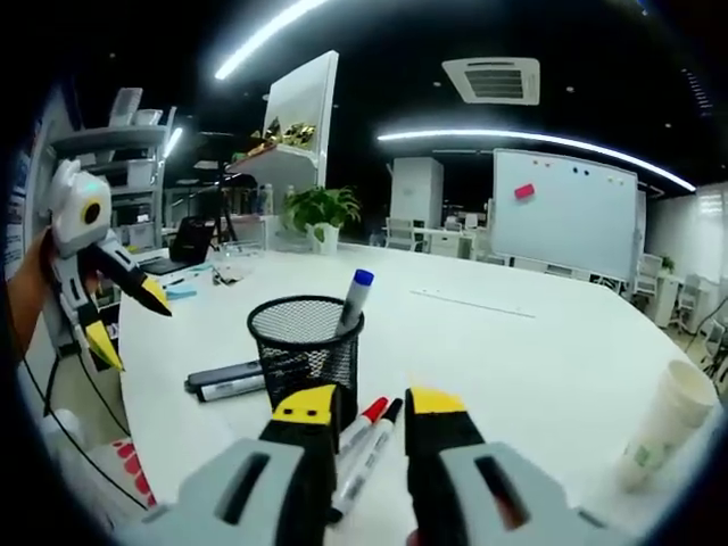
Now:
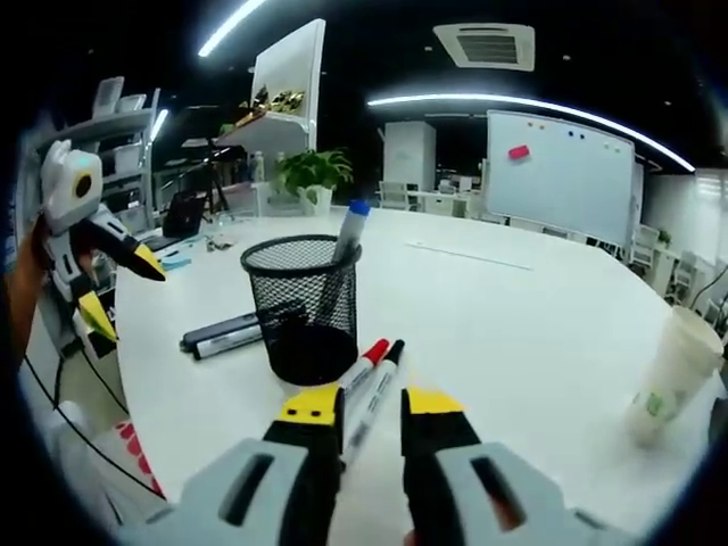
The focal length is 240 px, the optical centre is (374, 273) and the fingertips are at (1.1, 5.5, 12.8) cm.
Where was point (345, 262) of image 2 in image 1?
[348, 336]
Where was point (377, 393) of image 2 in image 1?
[374, 450]
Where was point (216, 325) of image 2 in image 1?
[220, 370]
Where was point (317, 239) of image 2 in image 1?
[323, 300]
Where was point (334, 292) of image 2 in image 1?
[337, 353]
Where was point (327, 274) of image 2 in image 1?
[330, 348]
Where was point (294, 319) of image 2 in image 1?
[296, 371]
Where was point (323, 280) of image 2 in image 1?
[327, 351]
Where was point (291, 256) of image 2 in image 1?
[297, 318]
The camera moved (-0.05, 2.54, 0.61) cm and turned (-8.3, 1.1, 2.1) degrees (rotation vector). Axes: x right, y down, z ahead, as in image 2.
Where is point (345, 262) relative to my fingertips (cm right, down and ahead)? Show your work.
Same point in image 1: (348, 336)
Lens distortion: small
Corrected for the turn = (348, 336) rotated by (8.3, -1.1, -2.1) degrees = (346, 301)
Shift in y = 301 − 262 = 39 px
Pixels from centre = 301 − 273 = 28 px
Depth = (focal length × move down − pixels from centre × move ahead) / shift = (240 × 2.54 − 28 × 0.61) / 39 = (609.6 − 17.08) / 39 = 592.52 / 39 = 15.2 cm
Right of the camera = (x − centre x) × depth / focal length = (345 − 374) × 15.2 / 240 = -1.8 cm
Down from the camera = (y − centre y) × depth / focal length = (262 − 273) × 15.2 / 240 = -0.7 cm
Offset = (right, down, depth) − fingertips = (-1.8, -0.7, 15.2) − (1.1, 5.5, 12.8) = (-2.9, -6.2, 2.4) cm
Between the fingers? no
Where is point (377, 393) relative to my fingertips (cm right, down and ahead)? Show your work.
Same point in image 1: (374, 450)
Lens distortion: too large to triangulate
Estimated depth ≈ 15.2 cm
Right of the camera ≈ 0.2 cm
Down from the camera ≈ 8.3 cm
Offset = (right, down, depth) − fingertips = (0.2, 8.3, 15.2) − (1.1, 5.5, 12.8) = (-0.9, 2.8, 2.4) cm
Between the fingers? no
